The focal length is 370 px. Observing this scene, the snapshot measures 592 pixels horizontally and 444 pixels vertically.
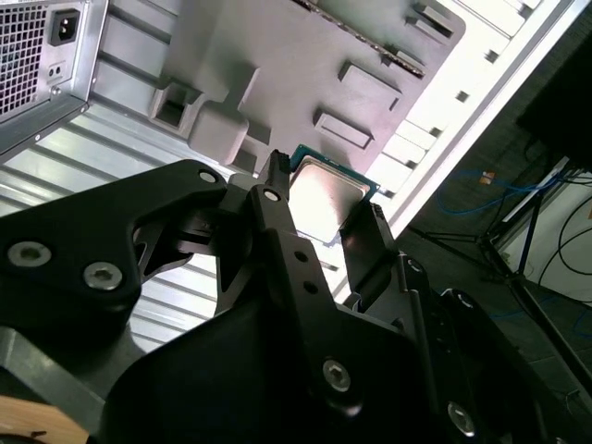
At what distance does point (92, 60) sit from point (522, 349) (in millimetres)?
2237

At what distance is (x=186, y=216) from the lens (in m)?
0.104

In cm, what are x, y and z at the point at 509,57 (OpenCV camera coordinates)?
(19.2, -14.6, 32.5)

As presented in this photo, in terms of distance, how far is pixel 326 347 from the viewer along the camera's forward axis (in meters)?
0.069

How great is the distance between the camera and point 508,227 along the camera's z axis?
4.265 feet

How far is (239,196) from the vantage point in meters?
0.117

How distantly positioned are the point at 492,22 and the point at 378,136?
13.2 centimetres

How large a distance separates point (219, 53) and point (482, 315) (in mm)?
294

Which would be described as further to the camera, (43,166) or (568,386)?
(568,386)

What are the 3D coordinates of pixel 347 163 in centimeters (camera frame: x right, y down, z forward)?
(5.3, -5.8, 37.5)

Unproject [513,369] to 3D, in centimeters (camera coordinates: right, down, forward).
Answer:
(5.9, 4.0, 9.7)

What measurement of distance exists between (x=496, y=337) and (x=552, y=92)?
4.433 feet

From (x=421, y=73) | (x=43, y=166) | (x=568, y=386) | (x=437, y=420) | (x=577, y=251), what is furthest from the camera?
(x=568, y=386)

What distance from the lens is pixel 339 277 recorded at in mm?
469

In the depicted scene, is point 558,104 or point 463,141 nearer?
point 463,141

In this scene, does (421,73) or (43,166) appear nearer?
(421,73)

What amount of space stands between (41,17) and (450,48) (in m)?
0.313

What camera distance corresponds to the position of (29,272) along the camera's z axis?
0.059 m

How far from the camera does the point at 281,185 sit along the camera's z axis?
0.131 m

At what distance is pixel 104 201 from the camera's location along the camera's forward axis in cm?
8.2

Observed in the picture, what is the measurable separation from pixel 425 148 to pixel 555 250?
4.264 ft

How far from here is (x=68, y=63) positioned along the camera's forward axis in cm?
30.6

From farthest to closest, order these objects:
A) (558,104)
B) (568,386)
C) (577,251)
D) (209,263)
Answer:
1. (568,386)
2. (577,251)
3. (558,104)
4. (209,263)
